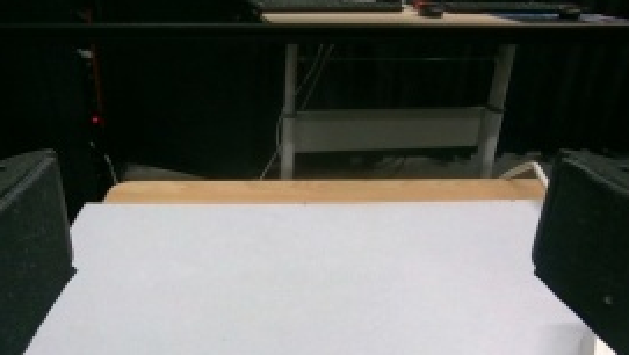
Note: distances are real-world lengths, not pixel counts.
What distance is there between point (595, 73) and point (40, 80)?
8.154ft

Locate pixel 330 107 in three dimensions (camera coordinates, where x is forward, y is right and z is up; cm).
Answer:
(227.6, 6.6, 30.9)

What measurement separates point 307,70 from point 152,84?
668mm

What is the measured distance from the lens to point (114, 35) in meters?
1.070

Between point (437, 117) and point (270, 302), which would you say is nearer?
point (270, 302)

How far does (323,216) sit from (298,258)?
7.8 centimetres

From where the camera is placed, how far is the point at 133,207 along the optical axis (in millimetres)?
452

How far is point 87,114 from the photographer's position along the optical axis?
1.460 metres

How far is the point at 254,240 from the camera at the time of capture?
412mm

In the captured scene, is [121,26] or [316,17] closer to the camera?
[121,26]

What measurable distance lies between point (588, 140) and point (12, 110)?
8.705ft

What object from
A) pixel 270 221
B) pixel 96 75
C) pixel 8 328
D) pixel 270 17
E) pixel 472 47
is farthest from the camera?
pixel 472 47

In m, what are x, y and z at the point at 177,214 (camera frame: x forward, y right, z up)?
(0.445, -0.124, -0.033)

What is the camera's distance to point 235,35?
113.4 cm

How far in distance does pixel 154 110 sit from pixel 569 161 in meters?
2.090

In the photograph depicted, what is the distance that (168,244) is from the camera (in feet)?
1.294

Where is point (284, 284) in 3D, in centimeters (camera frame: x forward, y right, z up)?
(35.6, -2.2, -7.6)

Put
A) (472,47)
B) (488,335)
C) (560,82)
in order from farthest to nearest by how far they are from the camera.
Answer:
(560,82)
(472,47)
(488,335)

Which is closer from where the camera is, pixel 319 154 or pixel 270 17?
pixel 270 17

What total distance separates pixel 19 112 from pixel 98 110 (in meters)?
0.725

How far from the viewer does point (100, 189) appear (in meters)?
1.542

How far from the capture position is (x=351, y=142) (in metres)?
2.086

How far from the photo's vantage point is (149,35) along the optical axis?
108.4 centimetres
